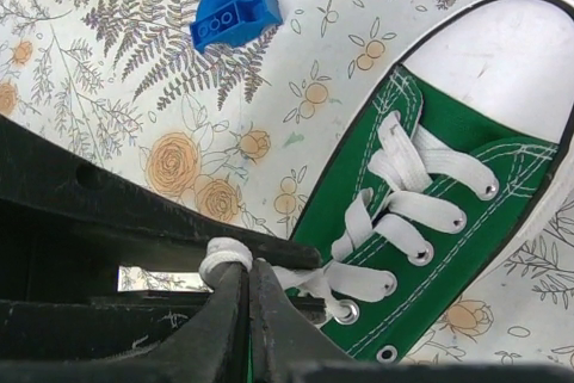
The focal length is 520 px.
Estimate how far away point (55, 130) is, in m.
0.369
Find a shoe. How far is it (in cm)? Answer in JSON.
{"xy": [457, 166], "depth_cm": 18.8}
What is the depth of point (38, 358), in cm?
11.9
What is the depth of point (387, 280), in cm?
18.7
